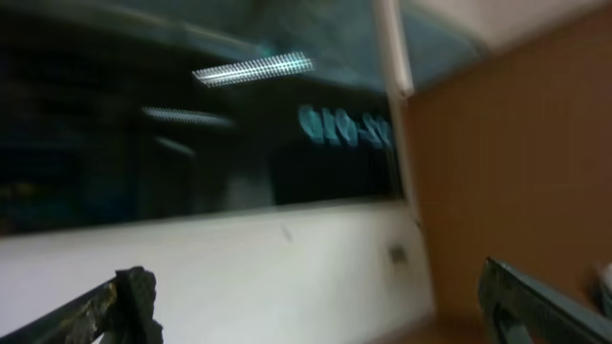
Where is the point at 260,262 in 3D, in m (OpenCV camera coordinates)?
(-0.109, 0.216, 0.751)

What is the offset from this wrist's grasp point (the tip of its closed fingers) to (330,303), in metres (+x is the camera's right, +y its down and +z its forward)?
(0.068, 0.320, 0.745)

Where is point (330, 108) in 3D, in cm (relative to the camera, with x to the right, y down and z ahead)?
(8.6, -22.8, 109.5)

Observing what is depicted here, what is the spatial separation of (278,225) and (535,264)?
690mm

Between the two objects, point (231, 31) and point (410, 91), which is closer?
point (231, 31)

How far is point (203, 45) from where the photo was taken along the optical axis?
0.87 metres

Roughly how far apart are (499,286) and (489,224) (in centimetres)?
97.6

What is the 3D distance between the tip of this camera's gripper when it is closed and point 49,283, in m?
0.63

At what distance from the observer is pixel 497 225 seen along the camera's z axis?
0.90 metres

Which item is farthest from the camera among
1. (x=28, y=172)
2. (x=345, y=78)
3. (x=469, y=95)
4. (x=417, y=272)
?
(x=345, y=78)

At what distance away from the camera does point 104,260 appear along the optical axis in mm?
575

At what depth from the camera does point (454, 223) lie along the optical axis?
3.284 ft

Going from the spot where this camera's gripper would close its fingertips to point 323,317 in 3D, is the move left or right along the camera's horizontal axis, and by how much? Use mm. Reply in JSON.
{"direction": "right", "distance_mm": 48}

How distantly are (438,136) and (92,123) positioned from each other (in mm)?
992

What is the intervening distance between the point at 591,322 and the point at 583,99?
37.88 inches

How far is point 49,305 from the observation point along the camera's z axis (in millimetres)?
515

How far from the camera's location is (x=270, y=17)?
1.01m

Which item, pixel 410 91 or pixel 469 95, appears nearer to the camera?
pixel 469 95

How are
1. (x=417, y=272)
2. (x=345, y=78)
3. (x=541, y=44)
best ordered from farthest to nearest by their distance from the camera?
(x=345, y=78), (x=417, y=272), (x=541, y=44)

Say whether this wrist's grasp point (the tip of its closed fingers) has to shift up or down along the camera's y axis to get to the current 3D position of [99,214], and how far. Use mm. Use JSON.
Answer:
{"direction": "down", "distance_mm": 48}

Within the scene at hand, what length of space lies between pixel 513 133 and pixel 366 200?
0.46m

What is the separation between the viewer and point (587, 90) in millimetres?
756

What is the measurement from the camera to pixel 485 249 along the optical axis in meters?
0.92

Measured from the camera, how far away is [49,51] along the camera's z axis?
654 millimetres

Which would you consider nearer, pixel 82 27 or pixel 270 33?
pixel 82 27

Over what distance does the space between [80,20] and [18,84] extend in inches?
8.10

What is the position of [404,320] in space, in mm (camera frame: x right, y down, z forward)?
(314, 467, 978)
